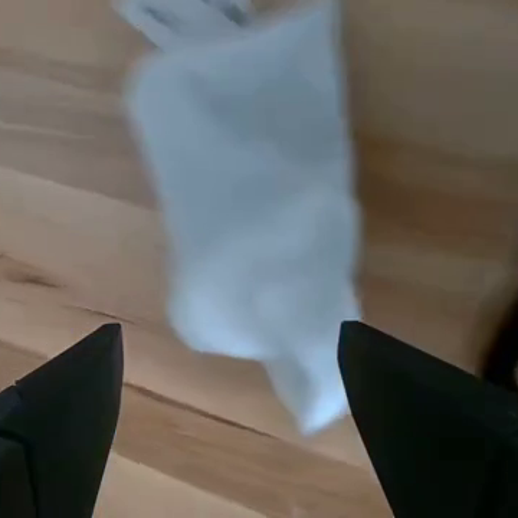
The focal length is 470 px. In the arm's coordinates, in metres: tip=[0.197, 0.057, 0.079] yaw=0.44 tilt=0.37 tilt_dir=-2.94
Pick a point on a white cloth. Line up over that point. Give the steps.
White cloth: pixel (251, 203)
Where the gripper would land: (293, 252)
Offset right in the image ≈ -0.018 m
Offset up in the image ≈ 0.018 m
Image right, in the arm's axes = (cos(yaw), sin(yaw)) = (cos(0.44), sin(0.44)) = (0.905, 0.426)
Image up, in the arm's axes = (-sin(yaw), cos(yaw)) = (-0.426, 0.905)
Move = offset right · image right + offset up · image up = -0.018 · (0.905, 0.426) + 0.018 · (-0.426, 0.905) = (-0.024, 0.009) m
Target = tip + move = (0.197, 0.057) + (-0.024, 0.009) = (0.173, 0.066) m
Length of the move = √((-0.024)² + 0.009²) = 0.026 m
Lined up before the move (within 0.02 m)? 0.026 ≥ 0.02, so no
